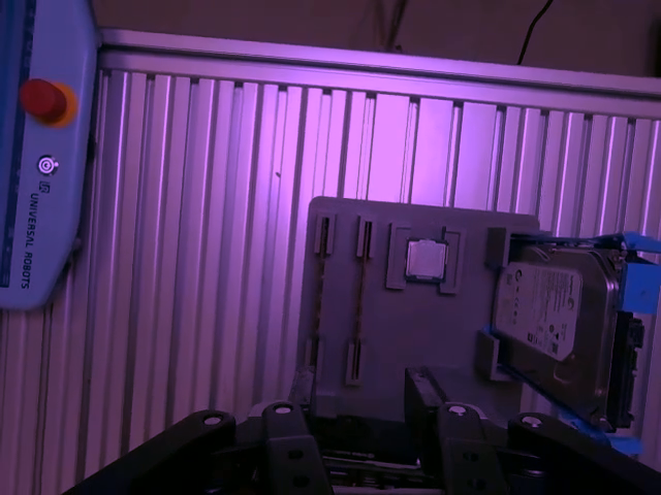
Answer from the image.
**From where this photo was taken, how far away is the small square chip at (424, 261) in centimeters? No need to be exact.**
35 cm

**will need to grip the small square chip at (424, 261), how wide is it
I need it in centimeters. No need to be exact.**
3 cm

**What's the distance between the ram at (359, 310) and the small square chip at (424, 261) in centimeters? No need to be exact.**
7 cm

